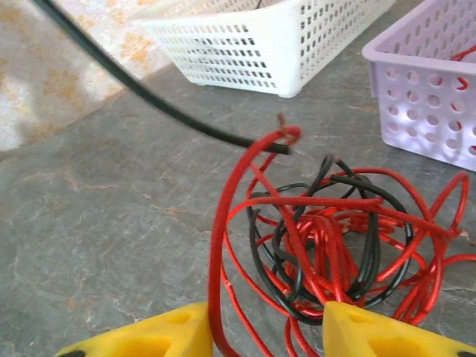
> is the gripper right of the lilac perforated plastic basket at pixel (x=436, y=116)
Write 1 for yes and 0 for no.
0
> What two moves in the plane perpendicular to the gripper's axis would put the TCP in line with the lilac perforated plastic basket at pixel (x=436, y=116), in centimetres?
Shift 11.0cm to the right and 2.7cm up.
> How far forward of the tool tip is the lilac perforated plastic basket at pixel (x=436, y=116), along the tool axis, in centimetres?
Roughly 14.4cm ahead of the tips.
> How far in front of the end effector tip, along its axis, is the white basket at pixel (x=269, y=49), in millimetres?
The white basket at pixel (x=269, y=49) is 270mm ahead.
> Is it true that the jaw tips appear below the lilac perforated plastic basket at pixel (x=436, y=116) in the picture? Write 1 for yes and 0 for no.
1.
